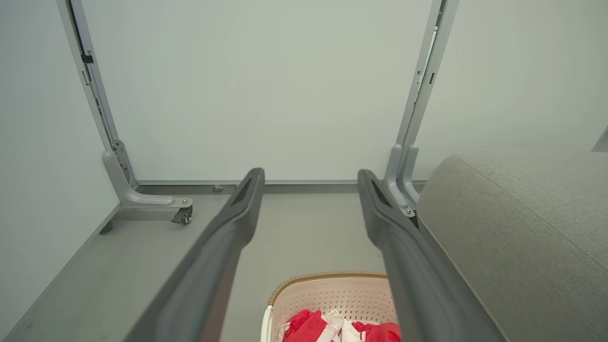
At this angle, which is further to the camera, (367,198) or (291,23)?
(291,23)

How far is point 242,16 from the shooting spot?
2.040 ft

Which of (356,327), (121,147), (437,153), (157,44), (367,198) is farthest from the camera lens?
(437,153)

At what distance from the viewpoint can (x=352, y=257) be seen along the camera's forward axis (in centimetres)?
69.9

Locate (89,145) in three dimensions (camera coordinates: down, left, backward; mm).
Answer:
(-47, 552, -577)

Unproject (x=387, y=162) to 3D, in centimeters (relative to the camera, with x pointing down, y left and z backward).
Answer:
(-0.5, -32.5, -91.0)

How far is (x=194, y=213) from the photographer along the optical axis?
0.81 meters

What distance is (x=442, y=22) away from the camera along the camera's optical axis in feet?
2.26

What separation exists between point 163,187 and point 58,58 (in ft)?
1.68

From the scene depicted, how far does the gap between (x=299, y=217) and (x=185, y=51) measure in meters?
0.63

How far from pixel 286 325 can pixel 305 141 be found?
0.55 m

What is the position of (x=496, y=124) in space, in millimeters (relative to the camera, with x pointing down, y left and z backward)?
(-153, -740, -879)

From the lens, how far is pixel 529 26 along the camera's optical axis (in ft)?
2.33

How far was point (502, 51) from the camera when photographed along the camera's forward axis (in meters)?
0.74

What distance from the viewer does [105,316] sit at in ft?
1.66

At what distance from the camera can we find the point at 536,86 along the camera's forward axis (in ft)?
2.69

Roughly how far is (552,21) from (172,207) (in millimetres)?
1380

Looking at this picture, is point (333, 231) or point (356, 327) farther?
point (333, 231)

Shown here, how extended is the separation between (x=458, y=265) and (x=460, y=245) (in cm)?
4.9

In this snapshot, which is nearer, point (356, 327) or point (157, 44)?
point (356, 327)

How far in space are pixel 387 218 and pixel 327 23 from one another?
71.4 cm

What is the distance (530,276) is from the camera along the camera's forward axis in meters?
0.38

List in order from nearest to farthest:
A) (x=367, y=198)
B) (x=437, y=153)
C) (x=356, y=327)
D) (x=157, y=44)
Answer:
(x=367, y=198)
(x=356, y=327)
(x=157, y=44)
(x=437, y=153)
